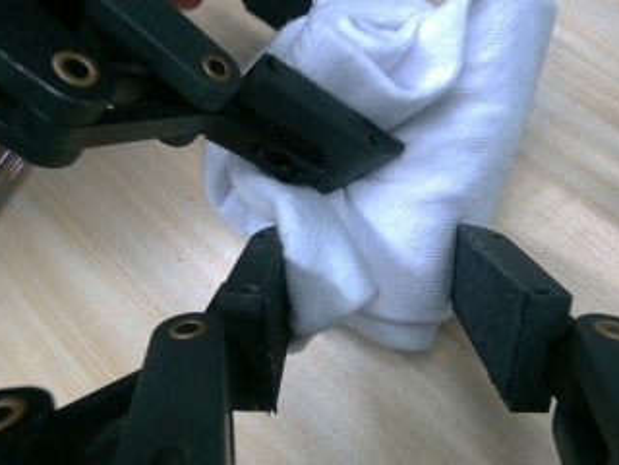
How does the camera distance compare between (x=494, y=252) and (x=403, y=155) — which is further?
(x=403, y=155)

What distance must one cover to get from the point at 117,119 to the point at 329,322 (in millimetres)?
54

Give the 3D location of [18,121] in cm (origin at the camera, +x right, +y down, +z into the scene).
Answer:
(-4.6, -1.8, 7.0)

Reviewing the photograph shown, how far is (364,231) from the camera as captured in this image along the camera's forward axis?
0.107m

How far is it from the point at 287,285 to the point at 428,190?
0.126ft

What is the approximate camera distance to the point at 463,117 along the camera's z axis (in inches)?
3.82

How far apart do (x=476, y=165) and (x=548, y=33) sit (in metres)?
0.035

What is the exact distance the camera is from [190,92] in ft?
0.255

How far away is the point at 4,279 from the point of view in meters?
0.168

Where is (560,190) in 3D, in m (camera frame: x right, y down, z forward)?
(0.071, -0.012, 0.113)

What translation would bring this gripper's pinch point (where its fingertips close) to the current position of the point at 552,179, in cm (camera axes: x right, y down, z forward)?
(5.2, -2.1, 0.3)

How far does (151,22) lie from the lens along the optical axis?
0.239ft

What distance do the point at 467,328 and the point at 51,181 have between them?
0.159m

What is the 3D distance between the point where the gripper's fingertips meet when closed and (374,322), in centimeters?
1.8

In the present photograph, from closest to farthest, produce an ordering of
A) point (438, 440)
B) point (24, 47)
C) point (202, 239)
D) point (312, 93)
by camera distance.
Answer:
point (24, 47) < point (312, 93) < point (438, 440) < point (202, 239)

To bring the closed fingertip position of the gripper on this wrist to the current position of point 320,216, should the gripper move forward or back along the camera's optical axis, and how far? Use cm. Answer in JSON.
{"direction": "back", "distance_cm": 2.3}

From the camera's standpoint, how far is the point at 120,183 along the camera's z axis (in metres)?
0.158

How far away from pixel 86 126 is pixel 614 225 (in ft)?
0.413

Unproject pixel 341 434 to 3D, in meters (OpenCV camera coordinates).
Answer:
(0.010, 0.060, 0.124)

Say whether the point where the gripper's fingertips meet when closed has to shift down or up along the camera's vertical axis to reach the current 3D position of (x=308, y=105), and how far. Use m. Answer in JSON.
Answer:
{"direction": "up", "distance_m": 0.032}

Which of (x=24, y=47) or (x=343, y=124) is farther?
(x=343, y=124)

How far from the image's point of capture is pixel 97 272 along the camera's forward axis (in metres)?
0.156

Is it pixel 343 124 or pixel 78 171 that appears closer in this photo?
pixel 343 124

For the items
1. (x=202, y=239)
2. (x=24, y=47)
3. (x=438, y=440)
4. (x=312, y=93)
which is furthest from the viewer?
(x=202, y=239)

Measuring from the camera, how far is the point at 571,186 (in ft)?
0.369

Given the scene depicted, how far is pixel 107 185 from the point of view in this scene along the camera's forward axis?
0.159 metres

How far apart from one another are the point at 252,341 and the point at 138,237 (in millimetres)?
99
